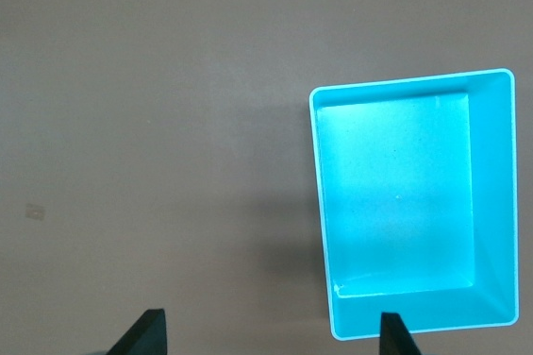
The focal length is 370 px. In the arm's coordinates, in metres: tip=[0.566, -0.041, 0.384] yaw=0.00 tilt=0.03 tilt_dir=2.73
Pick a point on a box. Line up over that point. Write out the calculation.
Box: pixel (495, 206)
Where the gripper would land: (297, 201)
Offset right in the image ~ 0.266 m
Offset up in the image ~ -0.001 m
Image right, in the arm's axes = (cos(yaw), sin(yaw)) = (cos(0.00), sin(0.00)) = (1.000, 0.000)
Image up, in the arm's axes = (-sin(yaw), cos(yaw)) = (0.000, 1.000)
Move = offset right * image right + offset up * image up = 0.266 * (1.000, 0.000) + (-0.001) * (0.000, 1.000) = (0.266, -0.001) m
Goal = tip + move = (0.566, -0.041) + (0.266, -0.001) = (0.832, -0.042) m
Length of the move = sqrt(0.266**2 + (-0.001)**2) = 0.266 m
Already lined up (within 0.02 m)? 0.266 >= 0.02, so no
